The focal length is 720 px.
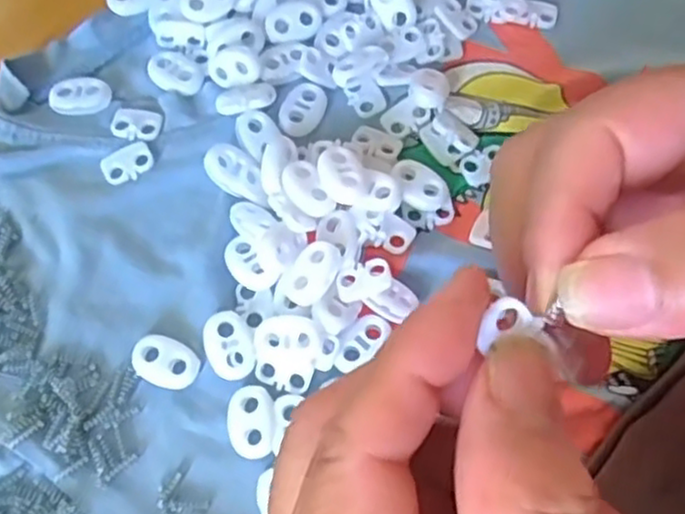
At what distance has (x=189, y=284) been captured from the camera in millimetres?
244

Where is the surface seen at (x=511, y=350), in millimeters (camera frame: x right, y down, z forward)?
(31, 17, 133)

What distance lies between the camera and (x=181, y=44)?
0.281 meters

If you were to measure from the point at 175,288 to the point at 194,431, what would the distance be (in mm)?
49

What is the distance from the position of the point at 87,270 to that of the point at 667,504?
0.192m

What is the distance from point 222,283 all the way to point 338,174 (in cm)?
5.4

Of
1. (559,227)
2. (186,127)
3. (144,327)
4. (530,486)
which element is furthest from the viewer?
(186,127)

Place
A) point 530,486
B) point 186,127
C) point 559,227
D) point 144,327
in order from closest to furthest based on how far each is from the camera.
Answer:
1. point 530,486
2. point 559,227
3. point 144,327
4. point 186,127

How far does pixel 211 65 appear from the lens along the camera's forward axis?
27.2 cm

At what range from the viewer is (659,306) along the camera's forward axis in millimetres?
131

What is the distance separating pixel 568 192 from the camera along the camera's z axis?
142 mm

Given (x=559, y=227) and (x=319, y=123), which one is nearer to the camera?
(x=559, y=227)

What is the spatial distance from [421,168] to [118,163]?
110mm

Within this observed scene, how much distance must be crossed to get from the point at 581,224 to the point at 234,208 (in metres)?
0.140

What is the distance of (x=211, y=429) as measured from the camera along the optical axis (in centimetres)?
23.1

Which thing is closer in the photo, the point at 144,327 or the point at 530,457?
the point at 530,457

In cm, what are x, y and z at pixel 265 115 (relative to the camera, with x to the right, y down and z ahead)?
(-2.8, -5.1, 26.2)

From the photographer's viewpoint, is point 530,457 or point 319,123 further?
point 319,123

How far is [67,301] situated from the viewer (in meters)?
0.243

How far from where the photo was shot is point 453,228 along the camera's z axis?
257 mm

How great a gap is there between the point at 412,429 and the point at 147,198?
0.541 feet

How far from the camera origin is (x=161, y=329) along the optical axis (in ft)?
0.797

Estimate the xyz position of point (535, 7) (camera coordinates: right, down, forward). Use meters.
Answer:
(0.078, -0.100, 0.290)
